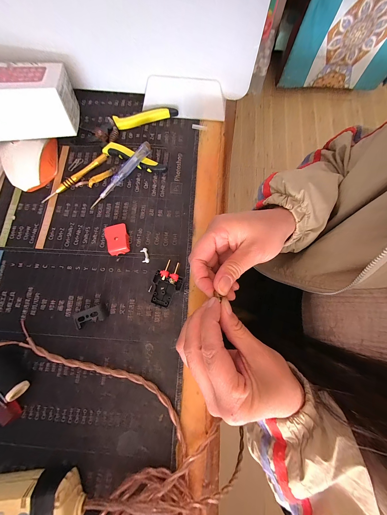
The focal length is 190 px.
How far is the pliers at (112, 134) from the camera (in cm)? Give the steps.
Edge pixels: (80, 130), (178, 111)
Real size parallel to the image plane: about 15.6 cm
Size in pixels = sqrt((178 - 80)^2 + (130 - 111)^2) = 100 px
Depth = focal length * real size / size in pixels = 190 * 15.6 / 100 = 29.6 cm
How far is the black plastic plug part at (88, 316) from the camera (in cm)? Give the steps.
Edge pixels: (74, 322), (107, 310)
Real size parallel to the image plane: about 4.5 cm
Size in pixels = sqrt((107 - 74)^2 + (322 - 310)^2) = 35 px
Depth = focal length * real size / size in pixels = 190 * 4.5 / 35 = 24.4 cm
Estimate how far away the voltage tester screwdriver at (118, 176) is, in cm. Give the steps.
Edge pixels: (150, 145), (91, 206)
Real size parallel to the image plane: about 12.4 cm
Size in pixels = sqrt((150 - 91)^2 + (206 - 145)^2) = 85 px
Depth = focal length * real size / size in pixels = 190 * 12.4 / 85 = 27.7 cm
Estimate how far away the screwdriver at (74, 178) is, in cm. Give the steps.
Edge pixels: (42, 202), (106, 155)
Real size parallel to the image plane: about 12.0 cm
Size in pixels = sqrt((106 - 42)^2 + (202 - 155)^2) = 79 px
Depth = focal length * real size / size in pixels = 190 * 12.0 / 79 = 28.9 cm
